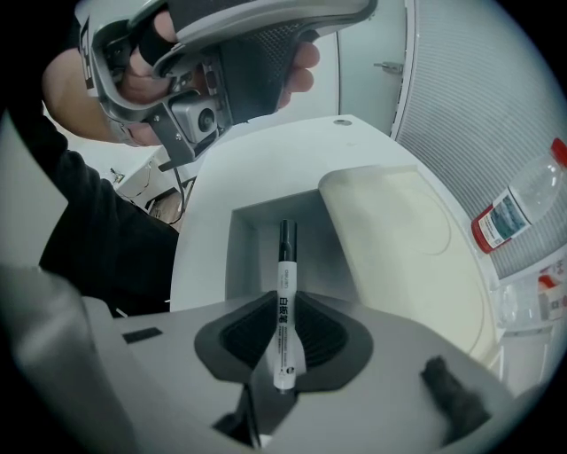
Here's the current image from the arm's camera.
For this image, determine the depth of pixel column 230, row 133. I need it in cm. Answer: 139.2 cm or so.
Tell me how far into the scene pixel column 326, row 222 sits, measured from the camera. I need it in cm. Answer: I'd say 20.8 cm.
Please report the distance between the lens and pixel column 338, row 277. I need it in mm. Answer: 163 mm from the camera.
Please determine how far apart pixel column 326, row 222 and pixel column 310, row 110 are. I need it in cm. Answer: Best guess: 176.3 cm.
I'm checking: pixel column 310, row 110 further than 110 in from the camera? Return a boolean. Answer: False
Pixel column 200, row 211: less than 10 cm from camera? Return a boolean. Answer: False
